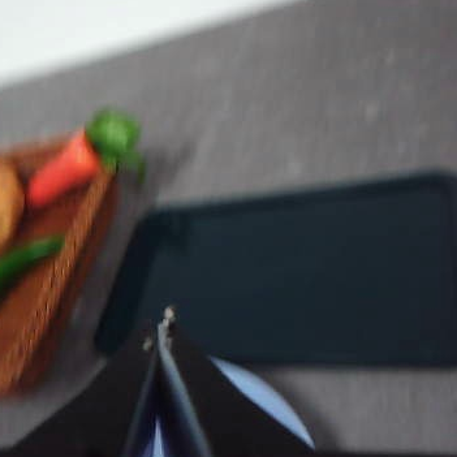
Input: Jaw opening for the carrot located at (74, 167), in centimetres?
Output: Around 3.3 centimetres, I'd say.
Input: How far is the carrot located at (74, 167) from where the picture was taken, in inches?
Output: It's roughly 21.1 inches from the lens.
